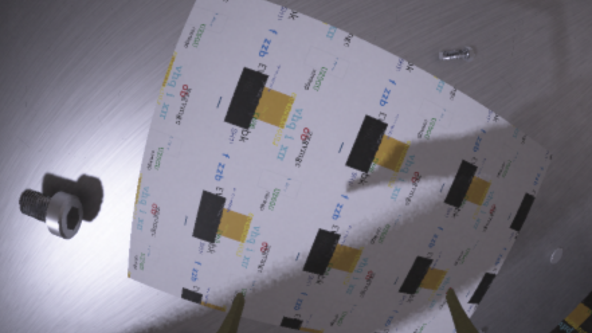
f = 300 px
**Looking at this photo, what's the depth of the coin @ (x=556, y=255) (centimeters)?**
About 20.9 cm from the camera.

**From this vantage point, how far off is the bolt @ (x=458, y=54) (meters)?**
Looks like 0.161 m.

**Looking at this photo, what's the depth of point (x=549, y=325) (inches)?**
9.4 in or so.

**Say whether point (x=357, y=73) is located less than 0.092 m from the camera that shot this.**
No

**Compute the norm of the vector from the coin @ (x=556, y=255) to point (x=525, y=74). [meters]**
Estimated: 0.194 m.

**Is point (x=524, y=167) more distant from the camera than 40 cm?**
No

